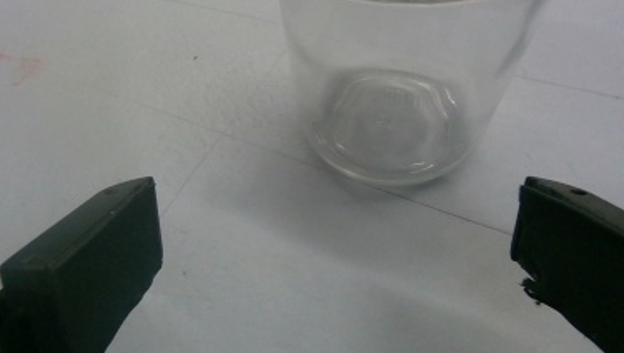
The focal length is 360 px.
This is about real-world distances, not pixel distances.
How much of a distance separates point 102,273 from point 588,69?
23.6 centimetres

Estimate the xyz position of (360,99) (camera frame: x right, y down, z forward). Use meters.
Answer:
(0.026, -0.041, 0.193)

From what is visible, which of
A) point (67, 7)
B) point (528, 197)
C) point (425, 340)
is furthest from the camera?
point (67, 7)

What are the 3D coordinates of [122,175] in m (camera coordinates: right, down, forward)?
(-0.095, 0.000, 0.178)

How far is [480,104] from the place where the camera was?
18.5cm

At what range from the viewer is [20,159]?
189mm

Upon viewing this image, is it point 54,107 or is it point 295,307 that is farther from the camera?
point 54,107

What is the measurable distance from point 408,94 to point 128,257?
0.160m

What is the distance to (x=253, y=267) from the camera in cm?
14.9

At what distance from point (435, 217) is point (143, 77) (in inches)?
7.24

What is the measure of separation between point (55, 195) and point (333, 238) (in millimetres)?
139

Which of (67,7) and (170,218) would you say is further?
(67,7)

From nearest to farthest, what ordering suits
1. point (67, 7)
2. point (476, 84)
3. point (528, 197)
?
point (528, 197), point (476, 84), point (67, 7)

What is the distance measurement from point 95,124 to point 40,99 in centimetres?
4.9

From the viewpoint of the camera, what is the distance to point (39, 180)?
0.180 meters

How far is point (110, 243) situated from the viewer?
0.068 metres

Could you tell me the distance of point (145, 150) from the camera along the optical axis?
18.6 centimetres

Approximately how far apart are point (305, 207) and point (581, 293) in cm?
10.5

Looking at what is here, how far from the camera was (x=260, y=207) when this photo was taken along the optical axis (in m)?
0.163

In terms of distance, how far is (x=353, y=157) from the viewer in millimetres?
173

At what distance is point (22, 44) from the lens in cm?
24.4

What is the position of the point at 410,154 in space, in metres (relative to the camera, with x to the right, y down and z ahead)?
(0.046, -0.011, 0.172)

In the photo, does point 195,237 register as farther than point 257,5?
No
